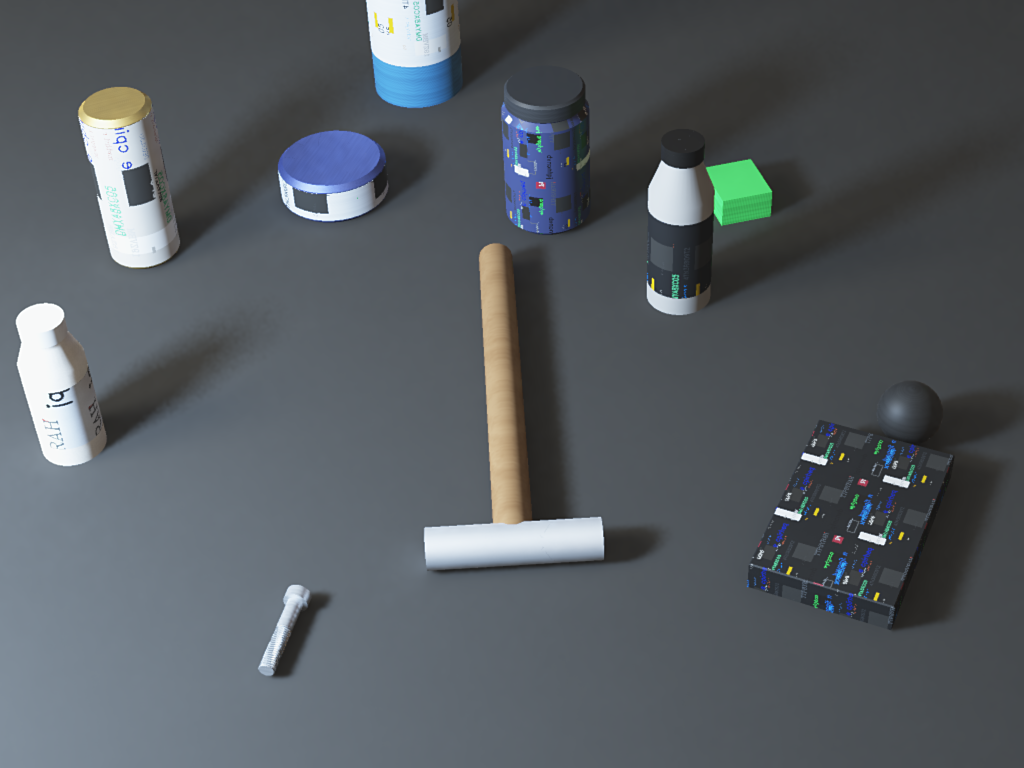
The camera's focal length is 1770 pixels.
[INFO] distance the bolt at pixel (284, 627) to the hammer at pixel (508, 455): 0.2 m
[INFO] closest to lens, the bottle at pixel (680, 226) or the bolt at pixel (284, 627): the bolt
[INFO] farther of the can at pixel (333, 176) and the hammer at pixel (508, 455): the can
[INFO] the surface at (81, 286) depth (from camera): 1.3 m
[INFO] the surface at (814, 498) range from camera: 1.1 m
